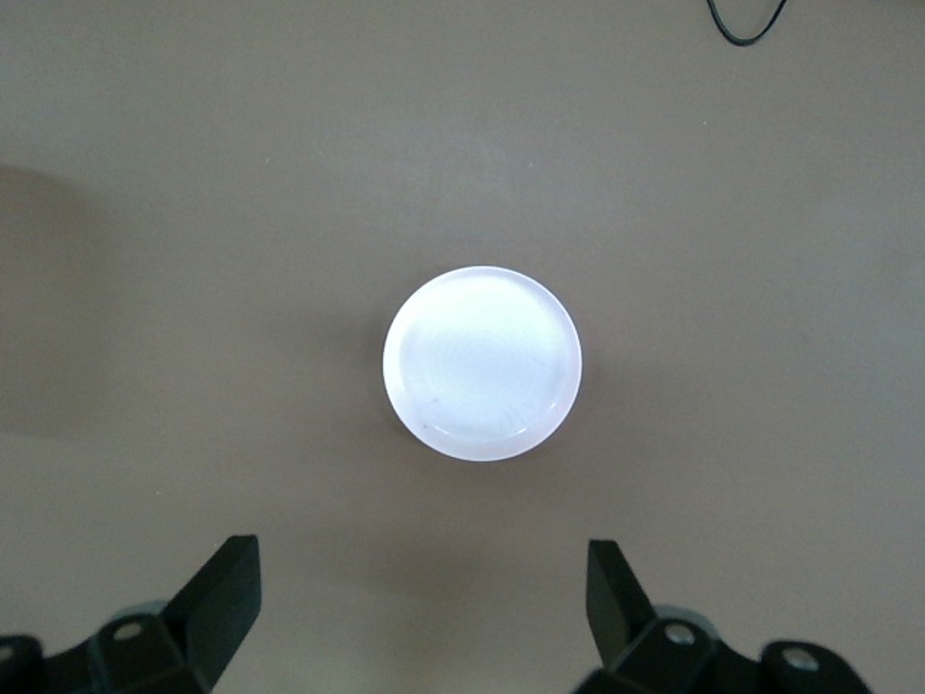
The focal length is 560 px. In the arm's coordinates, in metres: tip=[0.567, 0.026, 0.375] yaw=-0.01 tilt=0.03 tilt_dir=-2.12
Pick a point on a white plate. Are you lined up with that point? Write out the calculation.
White plate: at (483, 350)
Spot straight below the gripper: (457, 355)
Offset right in the image ≈ 0.025 m
Offset up in the image ≈ 0.005 m
Image right, in the arm's axes = (cos(yaw), sin(yaw)) = (cos(-0.01), sin(-0.01)) = (1.000, -0.010)
Image up, in the arm's axes = (-sin(yaw), cos(yaw)) = (0.010, 1.000)
Move = offset right * image right + offset up * image up = 0.025 * (1.000, -0.010) + 0.005 * (0.010, 1.000) = (0.025, 0.005) m
Target = tip + move = (0.567, 0.026) + (0.025, 0.005) = (0.592, 0.031) m
Length of the move = sqrt(0.025^2 + 0.005^2) = 0.025 m
Lined up (within 0.02 m)? 0.025 >= 0.02, so no
